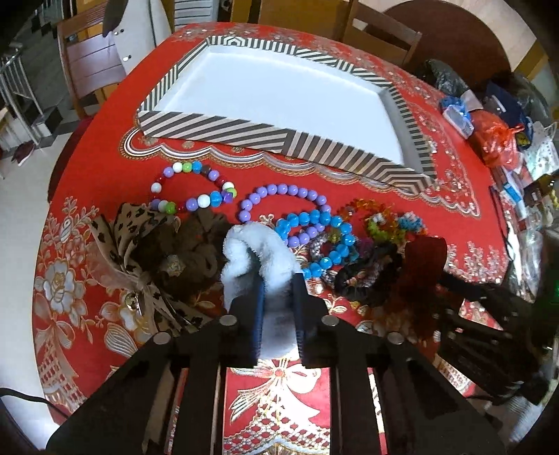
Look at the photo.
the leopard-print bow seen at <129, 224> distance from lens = 0.13 metres
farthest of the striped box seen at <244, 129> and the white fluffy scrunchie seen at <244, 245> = the striped box
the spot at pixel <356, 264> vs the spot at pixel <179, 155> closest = the spot at pixel <356, 264>
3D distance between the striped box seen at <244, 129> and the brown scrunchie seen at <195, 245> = 0.11 metres
